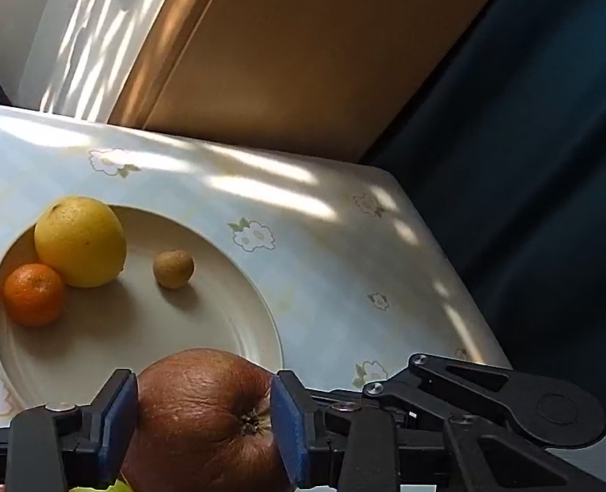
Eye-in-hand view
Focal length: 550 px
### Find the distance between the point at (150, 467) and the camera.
about 0.145 meters

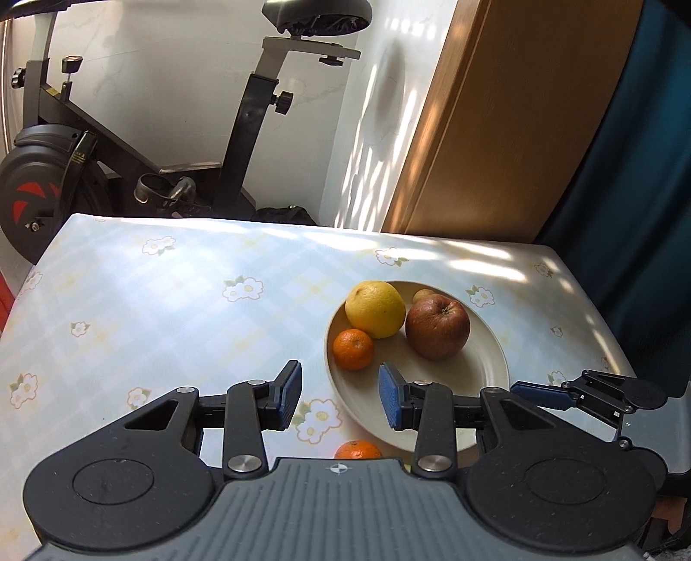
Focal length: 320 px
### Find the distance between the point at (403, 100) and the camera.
about 0.487 meters

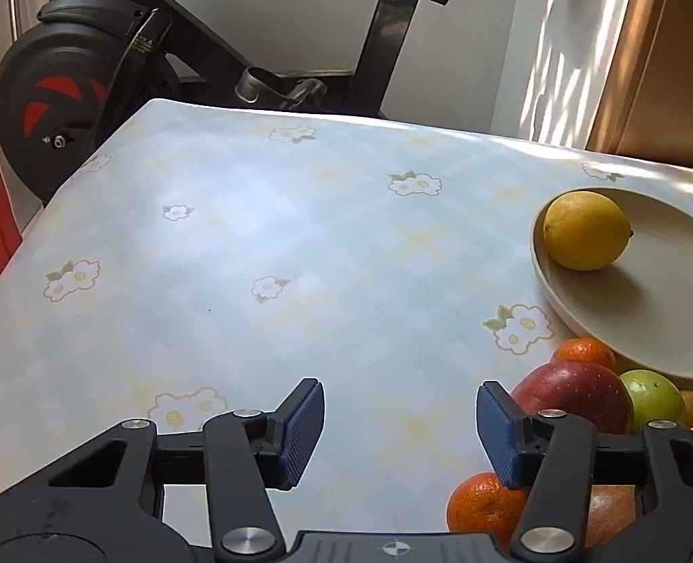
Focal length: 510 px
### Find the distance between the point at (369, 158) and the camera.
about 0.445 meters

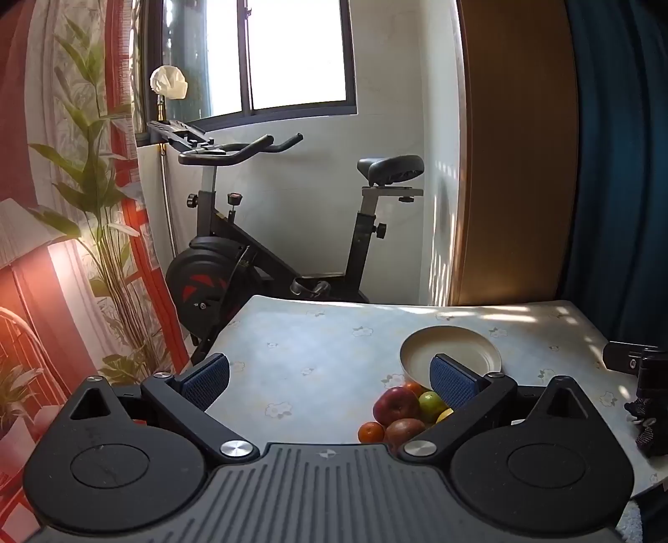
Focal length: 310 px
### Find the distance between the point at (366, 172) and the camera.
about 0.931 meters

